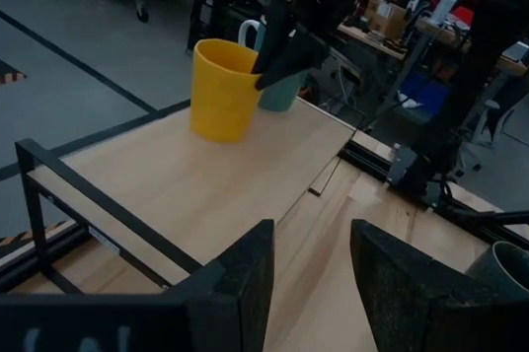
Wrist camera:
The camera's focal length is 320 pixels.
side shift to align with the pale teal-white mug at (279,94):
Left by 0.023m.
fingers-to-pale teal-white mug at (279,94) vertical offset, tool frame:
Up by 0.014m.
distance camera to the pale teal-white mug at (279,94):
0.484m.
